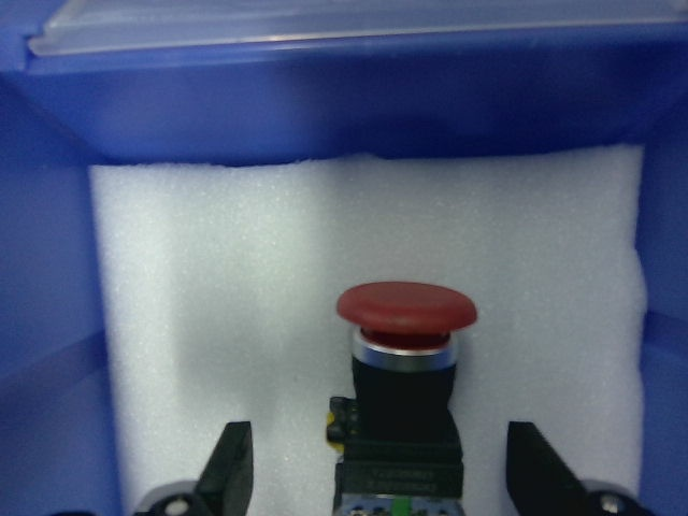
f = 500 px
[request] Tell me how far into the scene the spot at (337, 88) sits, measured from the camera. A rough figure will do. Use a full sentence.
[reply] In this image, the depth of the spot at (337, 88) is roughly 0.13 m.
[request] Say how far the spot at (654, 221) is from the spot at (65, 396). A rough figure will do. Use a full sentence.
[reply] As the crow flies, the spot at (654, 221) to the spot at (65, 396) is 0.18 m.
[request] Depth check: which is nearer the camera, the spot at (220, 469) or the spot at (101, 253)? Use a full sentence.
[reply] Between the spot at (220, 469) and the spot at (101, 253), the one more in the foreground is the spot at (220, 469).
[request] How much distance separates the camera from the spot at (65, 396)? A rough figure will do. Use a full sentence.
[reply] The spot at (65, 396) sits 0.14 m from the camera.
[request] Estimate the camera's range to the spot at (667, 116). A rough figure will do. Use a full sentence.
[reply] In this image, the depth of the spot at (667, 116) is roughly 0.14 m.
